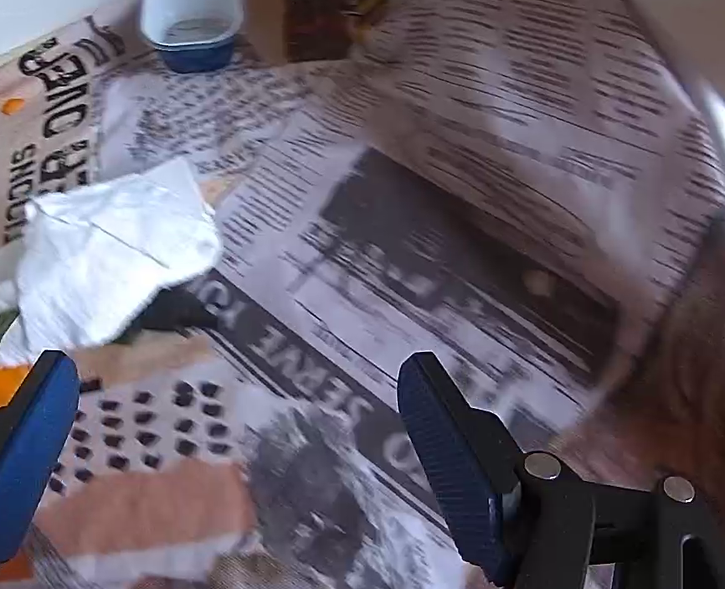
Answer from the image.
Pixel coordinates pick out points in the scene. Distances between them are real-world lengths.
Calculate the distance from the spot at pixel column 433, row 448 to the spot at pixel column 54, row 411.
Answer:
78 mm
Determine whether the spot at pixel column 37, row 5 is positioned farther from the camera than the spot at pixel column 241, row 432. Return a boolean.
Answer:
True
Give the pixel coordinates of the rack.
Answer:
Not in the image
